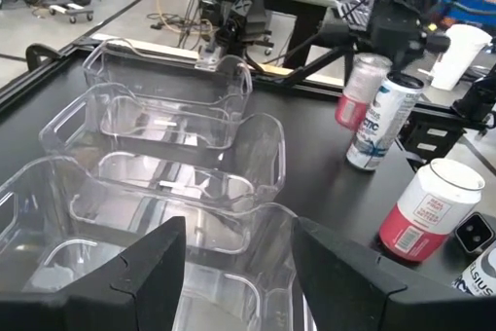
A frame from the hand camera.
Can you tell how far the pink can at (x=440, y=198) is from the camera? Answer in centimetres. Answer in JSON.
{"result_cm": 33.2}
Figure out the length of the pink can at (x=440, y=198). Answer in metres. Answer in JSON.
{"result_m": 0.127}
